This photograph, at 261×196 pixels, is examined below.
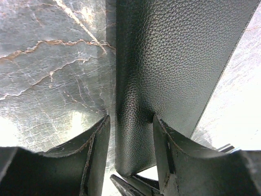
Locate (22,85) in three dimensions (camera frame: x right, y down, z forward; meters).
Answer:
(-0.069, -0.008, 0.099)

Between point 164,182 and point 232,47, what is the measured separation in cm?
13.4

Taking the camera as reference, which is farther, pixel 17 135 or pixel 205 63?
pixel 205 63

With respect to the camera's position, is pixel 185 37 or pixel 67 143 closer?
pixel 67 143

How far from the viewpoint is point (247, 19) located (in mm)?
136

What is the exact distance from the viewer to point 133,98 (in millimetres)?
131

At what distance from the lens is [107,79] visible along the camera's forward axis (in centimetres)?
12.9

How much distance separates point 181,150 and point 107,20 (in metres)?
0.088

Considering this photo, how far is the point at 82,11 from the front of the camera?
0.302ft

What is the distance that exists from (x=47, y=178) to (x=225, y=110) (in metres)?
0.338

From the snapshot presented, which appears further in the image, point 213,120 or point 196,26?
point 213,120

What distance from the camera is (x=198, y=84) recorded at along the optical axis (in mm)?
156

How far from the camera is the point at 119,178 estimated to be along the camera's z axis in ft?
0.710

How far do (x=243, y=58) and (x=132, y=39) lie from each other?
199 millimetres

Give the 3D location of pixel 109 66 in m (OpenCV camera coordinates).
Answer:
(-0.018, -0.024, 0.123)

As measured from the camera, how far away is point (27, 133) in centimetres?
12.1

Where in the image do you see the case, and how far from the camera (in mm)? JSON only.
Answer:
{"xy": [171, 61], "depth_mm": 124}

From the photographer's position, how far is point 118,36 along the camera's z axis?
0.106 m
